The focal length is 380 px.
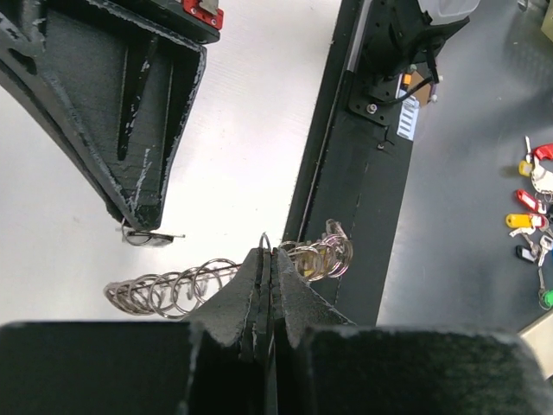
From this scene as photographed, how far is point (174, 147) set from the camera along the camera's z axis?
6.38 inches

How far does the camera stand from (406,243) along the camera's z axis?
0.527m

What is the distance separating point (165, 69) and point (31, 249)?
32.1 cm

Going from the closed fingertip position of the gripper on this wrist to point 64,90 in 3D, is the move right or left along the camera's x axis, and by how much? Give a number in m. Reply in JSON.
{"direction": "left", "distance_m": 0.069}

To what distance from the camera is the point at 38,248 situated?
38.3cm

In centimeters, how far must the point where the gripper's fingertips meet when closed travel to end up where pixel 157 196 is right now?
5.9

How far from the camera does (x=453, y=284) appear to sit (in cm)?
54.5

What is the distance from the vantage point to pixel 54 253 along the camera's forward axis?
15.22 inches

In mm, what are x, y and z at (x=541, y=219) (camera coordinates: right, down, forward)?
(439, 19, 616)

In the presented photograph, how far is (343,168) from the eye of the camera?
511mm

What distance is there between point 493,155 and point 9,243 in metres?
0.675

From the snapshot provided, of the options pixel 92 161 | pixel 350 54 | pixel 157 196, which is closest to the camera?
pixel 92 161

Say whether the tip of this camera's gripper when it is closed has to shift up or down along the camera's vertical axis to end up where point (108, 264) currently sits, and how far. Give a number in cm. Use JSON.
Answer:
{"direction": "down", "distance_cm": 4.2}

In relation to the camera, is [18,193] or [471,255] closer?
[18,193]

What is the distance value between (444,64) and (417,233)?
28.1cm

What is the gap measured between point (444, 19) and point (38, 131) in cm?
46.1

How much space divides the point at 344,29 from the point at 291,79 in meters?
0.125

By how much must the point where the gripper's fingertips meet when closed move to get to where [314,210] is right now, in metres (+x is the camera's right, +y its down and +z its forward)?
(0.052, -0.016, 0.341)

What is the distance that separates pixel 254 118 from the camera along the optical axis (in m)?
0.478

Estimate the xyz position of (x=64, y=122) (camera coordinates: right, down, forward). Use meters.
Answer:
(-0.075, -0.030, 0.131)

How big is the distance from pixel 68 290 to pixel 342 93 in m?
0.419

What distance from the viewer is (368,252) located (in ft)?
1.655

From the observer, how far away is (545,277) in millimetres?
606

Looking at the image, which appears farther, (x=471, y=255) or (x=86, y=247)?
(x=471, y=255)

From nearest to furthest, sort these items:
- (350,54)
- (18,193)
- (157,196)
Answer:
(157,196) → (18,193) → (350,54)

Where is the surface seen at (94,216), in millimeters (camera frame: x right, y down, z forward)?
(-197, 10, 404)

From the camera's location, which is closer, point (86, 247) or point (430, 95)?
point (86, 247)
